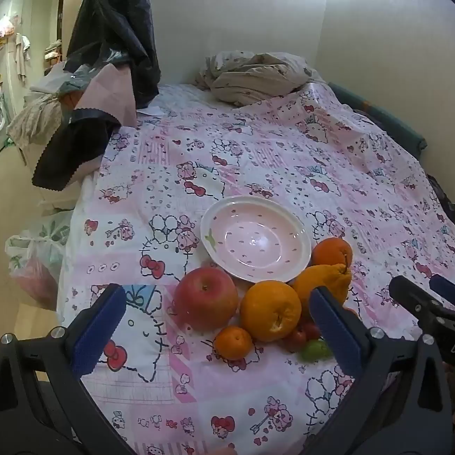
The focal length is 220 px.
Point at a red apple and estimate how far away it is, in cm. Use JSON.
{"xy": [204, 299], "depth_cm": 23.4}
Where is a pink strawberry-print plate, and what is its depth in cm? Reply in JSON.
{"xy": [251, 236], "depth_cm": 39.4}
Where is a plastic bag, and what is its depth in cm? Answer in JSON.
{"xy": [35, 253], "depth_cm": 53.8}
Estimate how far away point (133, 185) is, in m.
0.431
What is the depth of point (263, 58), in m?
0.820
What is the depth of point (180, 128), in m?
0.652
